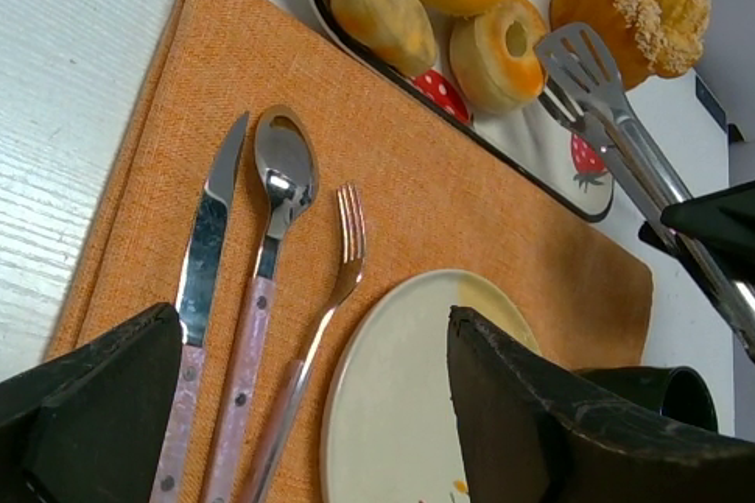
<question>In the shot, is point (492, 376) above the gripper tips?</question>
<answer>No</answer>
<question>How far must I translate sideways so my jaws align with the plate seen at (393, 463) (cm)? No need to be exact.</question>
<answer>4cm to the right</answer>
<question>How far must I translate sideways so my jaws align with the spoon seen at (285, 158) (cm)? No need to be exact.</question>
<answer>2cm to the left</answer>
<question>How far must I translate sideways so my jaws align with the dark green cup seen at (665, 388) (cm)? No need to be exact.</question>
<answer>22cm to the right</answer>
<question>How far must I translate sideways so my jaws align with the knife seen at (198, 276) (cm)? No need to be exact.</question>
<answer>6cm to the left</answer>
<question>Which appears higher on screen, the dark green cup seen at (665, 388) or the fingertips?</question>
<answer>The fingertips</answer>
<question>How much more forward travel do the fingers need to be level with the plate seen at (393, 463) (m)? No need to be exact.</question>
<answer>About 0.04m</answer>
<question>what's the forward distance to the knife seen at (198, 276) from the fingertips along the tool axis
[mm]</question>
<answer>About 85mm</answer>
